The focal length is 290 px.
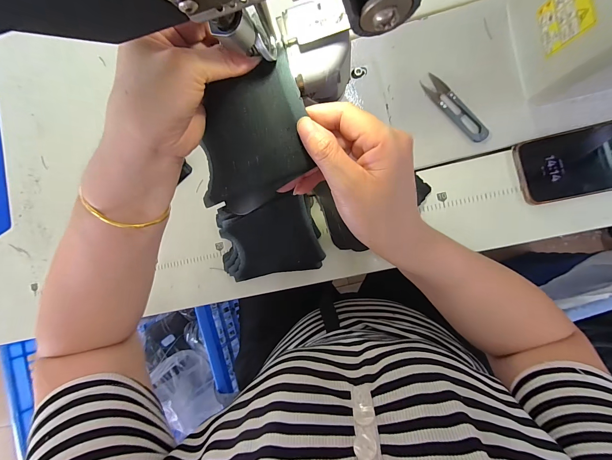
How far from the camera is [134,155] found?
180 mm

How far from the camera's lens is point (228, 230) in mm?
382

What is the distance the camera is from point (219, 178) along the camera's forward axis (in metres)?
0.237

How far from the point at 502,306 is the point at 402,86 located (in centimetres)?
27.4

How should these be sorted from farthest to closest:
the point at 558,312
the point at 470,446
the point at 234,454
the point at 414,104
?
the point at 414,104 > the point at 558,312 > the point at 234,454 > the point at 470,446

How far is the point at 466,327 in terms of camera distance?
28.3 cm

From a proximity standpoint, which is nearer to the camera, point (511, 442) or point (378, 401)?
point (511, 442)

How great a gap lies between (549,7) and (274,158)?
1.039ft

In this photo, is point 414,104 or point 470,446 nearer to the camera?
point 470,446

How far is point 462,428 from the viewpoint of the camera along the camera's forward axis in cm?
18.3

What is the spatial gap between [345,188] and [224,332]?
0.555 m

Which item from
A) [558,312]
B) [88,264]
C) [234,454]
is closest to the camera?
[234,454]

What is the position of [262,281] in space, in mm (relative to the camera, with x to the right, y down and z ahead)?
(-60, 71, 401)

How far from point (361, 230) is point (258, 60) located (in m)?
0.137

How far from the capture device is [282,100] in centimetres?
20.5

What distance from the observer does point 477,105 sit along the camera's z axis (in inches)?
13.80

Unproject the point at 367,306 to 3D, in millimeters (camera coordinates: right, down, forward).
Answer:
(96, 119, 449)

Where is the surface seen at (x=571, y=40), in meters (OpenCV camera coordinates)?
(0.248, -0.177, 0.269)

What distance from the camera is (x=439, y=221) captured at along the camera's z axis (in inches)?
14.23

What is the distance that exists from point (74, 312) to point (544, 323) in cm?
41.6

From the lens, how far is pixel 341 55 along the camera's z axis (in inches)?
7.89

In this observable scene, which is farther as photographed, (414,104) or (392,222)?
(414,104)

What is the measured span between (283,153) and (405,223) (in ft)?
0.329
